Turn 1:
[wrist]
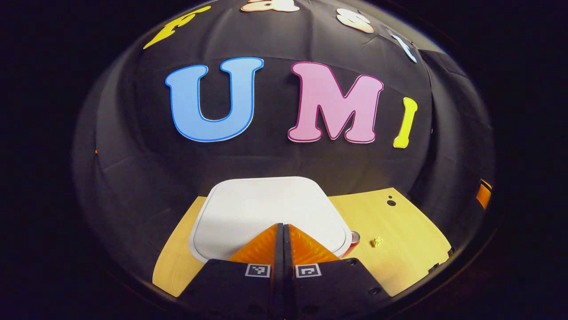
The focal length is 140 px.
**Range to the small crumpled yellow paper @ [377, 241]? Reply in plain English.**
Approximately 38 cm.

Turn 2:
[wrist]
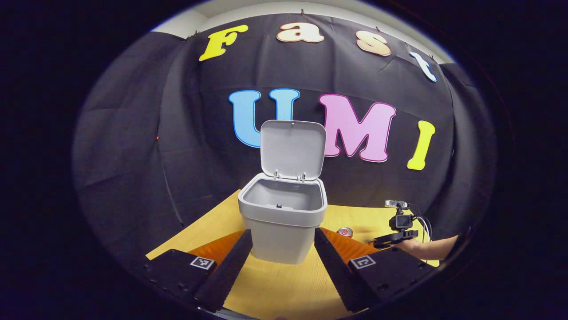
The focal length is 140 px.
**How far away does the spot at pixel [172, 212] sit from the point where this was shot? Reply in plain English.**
Looks like 69 cm.

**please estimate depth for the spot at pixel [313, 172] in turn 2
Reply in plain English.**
I'd estimate 45 cm.

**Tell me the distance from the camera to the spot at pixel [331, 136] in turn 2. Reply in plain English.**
Roughly 57 cm.

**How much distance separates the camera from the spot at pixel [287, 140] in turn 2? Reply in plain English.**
Somewhere near 42 cm.

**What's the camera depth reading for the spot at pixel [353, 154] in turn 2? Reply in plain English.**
Estimated at 59 cm.

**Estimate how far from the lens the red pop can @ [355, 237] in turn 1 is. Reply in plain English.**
It's roughly 32 cm from the lens.

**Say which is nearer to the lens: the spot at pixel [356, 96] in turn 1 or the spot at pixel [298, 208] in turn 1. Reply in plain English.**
That's the spot at pixel [298, 208] in turn 1.

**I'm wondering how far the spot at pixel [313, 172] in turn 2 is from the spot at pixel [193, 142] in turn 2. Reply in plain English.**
It comes to 72 cm.

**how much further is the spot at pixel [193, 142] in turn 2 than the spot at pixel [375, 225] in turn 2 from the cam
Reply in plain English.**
The gap is 16 cm.

